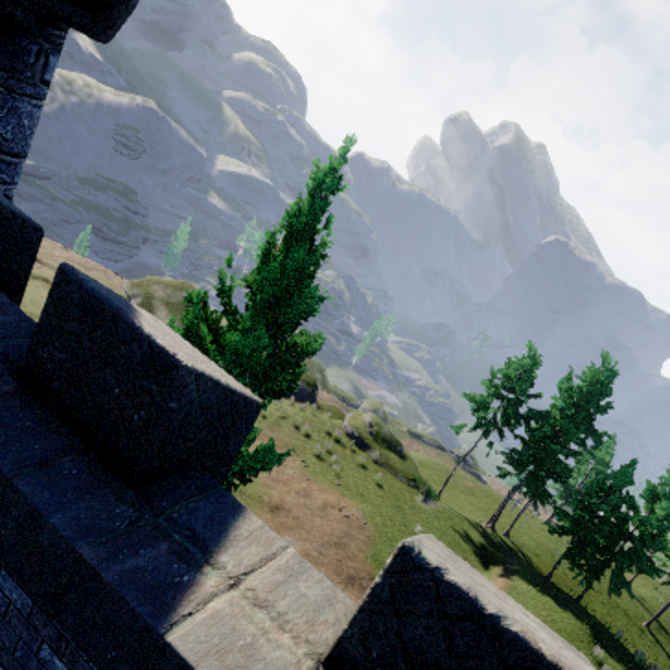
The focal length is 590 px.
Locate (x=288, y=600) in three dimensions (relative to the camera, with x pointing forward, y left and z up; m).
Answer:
(3.70, 0.29, -1.71)

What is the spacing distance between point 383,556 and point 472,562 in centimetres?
672

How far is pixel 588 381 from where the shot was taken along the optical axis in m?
35.8

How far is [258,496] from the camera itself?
30.1 metres

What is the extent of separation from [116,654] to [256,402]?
2.07 metres

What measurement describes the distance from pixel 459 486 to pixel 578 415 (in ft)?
45.1

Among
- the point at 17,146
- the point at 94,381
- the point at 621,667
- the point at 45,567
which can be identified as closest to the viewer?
the point at 45,567

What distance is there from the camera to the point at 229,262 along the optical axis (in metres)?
11.0

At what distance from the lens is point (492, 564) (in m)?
33.8

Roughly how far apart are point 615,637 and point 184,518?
34.1m

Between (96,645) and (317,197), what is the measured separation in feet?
28.2

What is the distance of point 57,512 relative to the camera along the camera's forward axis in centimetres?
346

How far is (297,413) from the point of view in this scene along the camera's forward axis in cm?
4074

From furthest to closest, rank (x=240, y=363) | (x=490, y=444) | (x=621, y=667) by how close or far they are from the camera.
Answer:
(x=490, y=444)
(x=621, y=667)
(x=240, y=363)

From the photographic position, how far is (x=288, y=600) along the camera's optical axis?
12.1 feet

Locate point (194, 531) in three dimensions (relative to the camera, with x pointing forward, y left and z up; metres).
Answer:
(3.87, 0.93, -1.31)

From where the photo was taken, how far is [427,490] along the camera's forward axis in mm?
38338

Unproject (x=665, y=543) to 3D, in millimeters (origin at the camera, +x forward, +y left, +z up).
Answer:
(31572, -18198, -11566)

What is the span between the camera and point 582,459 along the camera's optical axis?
54.9 meters

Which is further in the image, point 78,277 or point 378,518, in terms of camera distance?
point 378,518

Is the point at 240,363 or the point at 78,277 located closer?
the point at 78,277

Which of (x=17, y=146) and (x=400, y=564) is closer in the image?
(x=400, y=564)

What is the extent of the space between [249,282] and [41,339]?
744 centimetres
